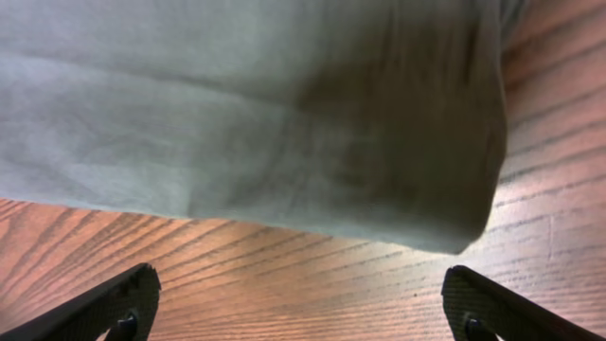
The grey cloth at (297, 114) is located 52 millimetres from the end effector's fingertips.
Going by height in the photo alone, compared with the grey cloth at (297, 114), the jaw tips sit lower.
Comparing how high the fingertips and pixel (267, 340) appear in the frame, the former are higher.
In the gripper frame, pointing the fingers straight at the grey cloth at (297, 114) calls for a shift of 1 millimetre to the left and 47 millimetres up.
